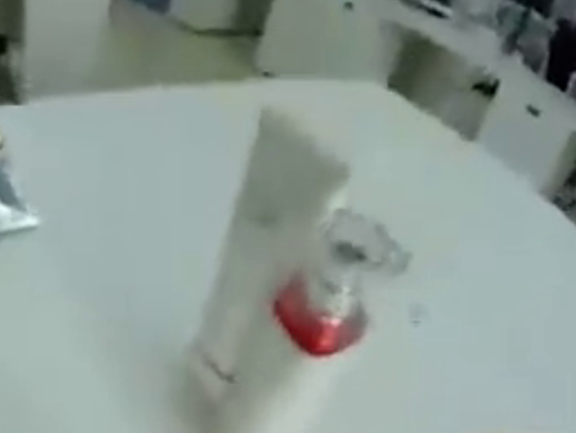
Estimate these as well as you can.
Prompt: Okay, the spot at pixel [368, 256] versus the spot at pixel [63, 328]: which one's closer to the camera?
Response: Closer: the spot at pixel [368, 256]

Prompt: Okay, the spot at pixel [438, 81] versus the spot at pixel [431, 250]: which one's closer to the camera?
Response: Closer: the spot at pixel [431, 250]

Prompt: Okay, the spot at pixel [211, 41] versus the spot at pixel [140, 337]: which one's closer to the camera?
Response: Closer: the spot at pixel [140, 337]

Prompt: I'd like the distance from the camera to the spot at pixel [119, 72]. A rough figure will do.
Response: Maybe 2.47 metres.

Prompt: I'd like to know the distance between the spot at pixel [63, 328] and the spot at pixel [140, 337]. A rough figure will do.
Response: Approximately 0.06 metres.

